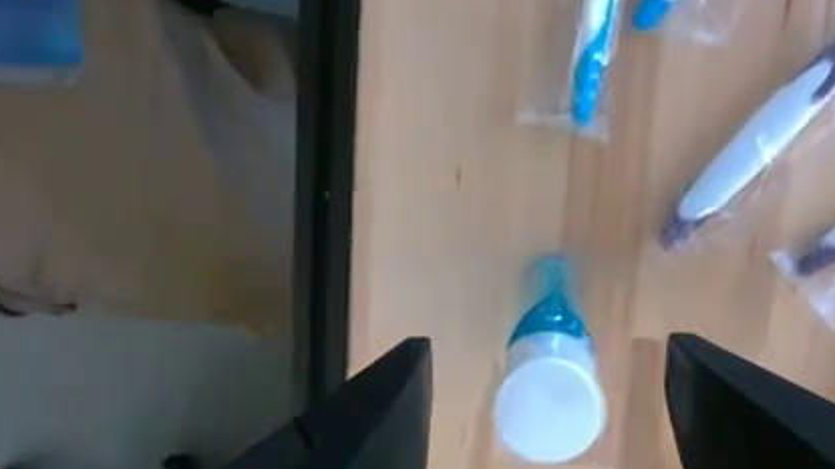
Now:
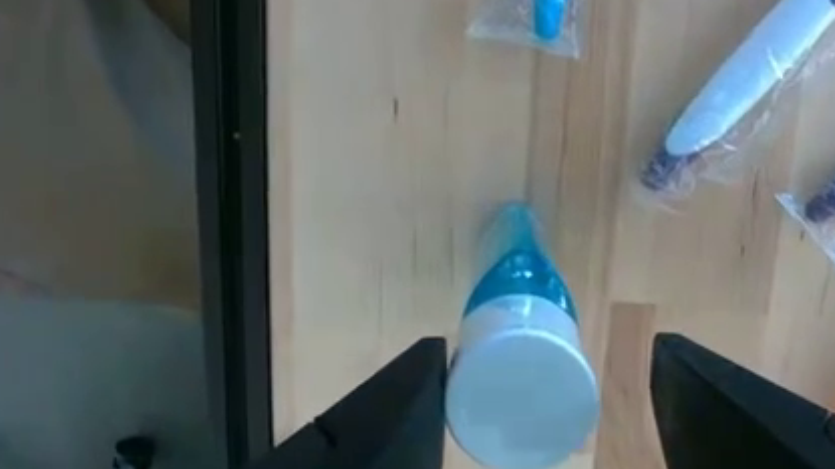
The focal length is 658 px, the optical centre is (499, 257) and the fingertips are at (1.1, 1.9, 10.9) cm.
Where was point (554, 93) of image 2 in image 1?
[586, 168]
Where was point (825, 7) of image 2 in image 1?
[809, 103]
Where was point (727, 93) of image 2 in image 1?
[728, 171]
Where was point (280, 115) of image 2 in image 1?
[364, 180]
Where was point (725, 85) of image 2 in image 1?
[726, 164]
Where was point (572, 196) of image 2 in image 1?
[599, 251]
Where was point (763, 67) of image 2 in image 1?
[757, 151]
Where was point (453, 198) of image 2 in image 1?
[501, 251]
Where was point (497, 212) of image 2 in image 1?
[537, 263]
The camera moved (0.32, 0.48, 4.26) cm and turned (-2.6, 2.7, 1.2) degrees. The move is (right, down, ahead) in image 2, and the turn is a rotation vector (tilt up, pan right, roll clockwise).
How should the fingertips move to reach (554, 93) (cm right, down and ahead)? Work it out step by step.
In image 1: (586, 168)
Lens distortion: small
Corrected for the turn = (586, 168) rotated by (2.6, -2.7, -1.2) degrees = (553, 136)
Shift in y = 136 - 93 = 43 px
Pixels from centre = 136 - 257 = -121 px
Depth = (focal length * move down - pixels from centre * move ahead) / shift = (658 * 0.48 - (-121) * 4.26) / 43 = (315.84 - (-515.46)) / 43 = 831.3 / 43 = 19.3 cm
Right of the camera = (x - centre x) * depth / focal length = (554 - 499) * 19.3 / 658 = 1.6 cm
Down from the camera = (y - centre y) * depth / focal length = (93 - 257) * 19.3 / 658 = -4.8 cm
Offset = (right, down, depth) - fingertips = (1.6, -4.8, 19.3) - (1.1, 1.9, 10.9) = (0.5, -6.7, 8.4) cm
Between the fingers? no
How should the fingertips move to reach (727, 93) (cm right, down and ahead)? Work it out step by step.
In image 1: (728, 171)
Lens distortion: small
Corrected for the turn = (728, 171) rotated by (2.6, -2.7, -1.2) degrees = (693, 138)
Shift in y = 138 - 93 = 45 px
Pixels from centre = 138 - 257 = -119 px
Depth = (focal length * move down - pixels from centre * move ahead) / shift = (658 * 0.48 - (-119) * 4.26) / 45 = (315.84 - (-506.94)) / 45 = 822.78 / 45 = 18.3 cm
Right of the camera = (x - centre x) * depth / focal length = (727 - 499) * 18.3 / 658 = 6.3 cm
Down from the camera = (y - centre y) * depth / focal length = (93 - 257) * 18.3 / 658 = -4.6 cm
Offset = (right, down, depth) - fingertips = (6.3, -4.6, 18.3) - (1.1, 1.9, 10.9) = (5.2, -6.5, 7.4) cm
Between the fingers? no
